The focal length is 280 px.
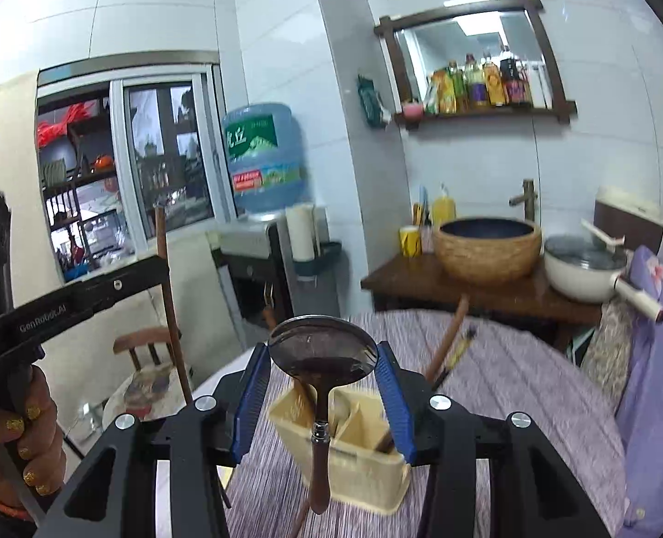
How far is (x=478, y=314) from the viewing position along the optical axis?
0.729 m

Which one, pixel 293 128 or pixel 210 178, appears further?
pixel 210 178

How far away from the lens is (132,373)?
0.785 meters

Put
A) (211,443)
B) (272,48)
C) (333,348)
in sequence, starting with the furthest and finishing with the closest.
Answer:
(272,48)
(333,348)
(211,443)

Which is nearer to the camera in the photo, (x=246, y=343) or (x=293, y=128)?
(x=293, y=128)

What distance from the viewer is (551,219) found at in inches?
33.14

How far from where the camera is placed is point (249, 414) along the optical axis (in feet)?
0.263

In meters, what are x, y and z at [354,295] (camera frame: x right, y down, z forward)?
(0.091, 0.104, 1.100)

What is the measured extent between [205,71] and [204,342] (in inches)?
45.47

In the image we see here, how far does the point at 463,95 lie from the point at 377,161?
44.3 centimetres

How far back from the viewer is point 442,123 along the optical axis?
997 millimetres

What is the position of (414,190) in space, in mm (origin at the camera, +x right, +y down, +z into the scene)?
(372, -349, 1196)

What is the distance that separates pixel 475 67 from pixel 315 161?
739 mm

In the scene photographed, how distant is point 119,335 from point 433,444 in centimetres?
104.9

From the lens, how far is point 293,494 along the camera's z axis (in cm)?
28.1

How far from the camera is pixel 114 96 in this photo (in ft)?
2.128

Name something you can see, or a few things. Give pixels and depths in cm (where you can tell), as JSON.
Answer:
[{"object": "wooden handle", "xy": [320, 474]}, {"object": "cream perforated plastic utensil caddy", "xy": [344, 449], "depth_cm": 20.2}, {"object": "purple striped tablecloth", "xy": [529, 394], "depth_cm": 35.5}]

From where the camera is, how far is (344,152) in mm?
897
